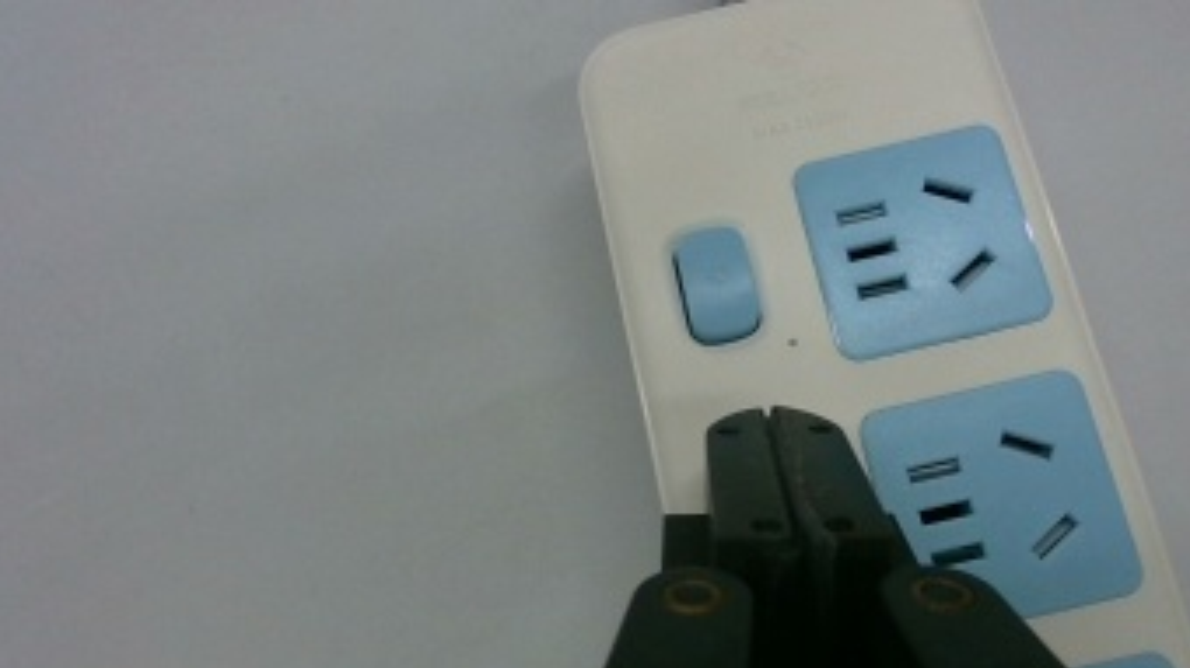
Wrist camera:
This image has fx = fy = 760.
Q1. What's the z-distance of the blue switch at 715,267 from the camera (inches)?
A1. 4.7

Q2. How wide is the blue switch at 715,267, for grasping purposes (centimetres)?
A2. 1.1

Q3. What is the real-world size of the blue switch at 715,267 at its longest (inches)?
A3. 0.7

